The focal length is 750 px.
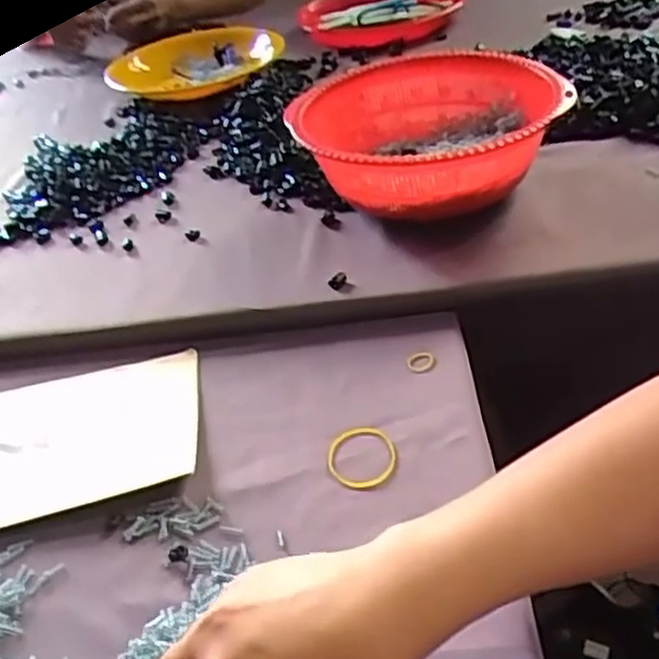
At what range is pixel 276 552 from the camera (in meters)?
0.441

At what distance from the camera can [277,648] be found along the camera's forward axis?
30.4 centimetres

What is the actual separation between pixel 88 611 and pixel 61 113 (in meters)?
0.748

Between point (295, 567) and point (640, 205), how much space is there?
0.479m

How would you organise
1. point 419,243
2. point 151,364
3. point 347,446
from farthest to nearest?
point 419,243, point 151,364, point 347,446

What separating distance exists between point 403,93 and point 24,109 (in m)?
0.549

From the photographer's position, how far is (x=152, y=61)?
0.970m

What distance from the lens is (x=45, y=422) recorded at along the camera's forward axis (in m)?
0.552

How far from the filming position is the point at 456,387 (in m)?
0.528

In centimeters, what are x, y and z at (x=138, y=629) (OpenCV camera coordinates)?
(-10.5, 16.5, 41.5)

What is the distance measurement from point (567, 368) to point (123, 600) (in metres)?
0.381

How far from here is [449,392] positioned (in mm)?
526

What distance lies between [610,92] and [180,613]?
0.652 metres

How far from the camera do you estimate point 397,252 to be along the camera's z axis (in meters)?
0.645

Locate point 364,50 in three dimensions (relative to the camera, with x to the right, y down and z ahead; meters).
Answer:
(0.047, -0.380, 1.026)

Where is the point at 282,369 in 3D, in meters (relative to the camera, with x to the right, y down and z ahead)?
(-0.036, 0.030, 0.575)

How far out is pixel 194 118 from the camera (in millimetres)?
896

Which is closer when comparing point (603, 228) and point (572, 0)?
point (603, 228)

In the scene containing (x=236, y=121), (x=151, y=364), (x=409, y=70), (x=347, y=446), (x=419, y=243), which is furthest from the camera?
(x=236, y=121)

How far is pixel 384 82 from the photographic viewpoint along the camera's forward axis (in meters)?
0.739

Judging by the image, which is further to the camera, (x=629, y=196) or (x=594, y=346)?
(x=629, y=196)

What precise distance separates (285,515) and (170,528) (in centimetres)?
7.1

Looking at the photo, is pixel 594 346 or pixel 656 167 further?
pixel 656 167
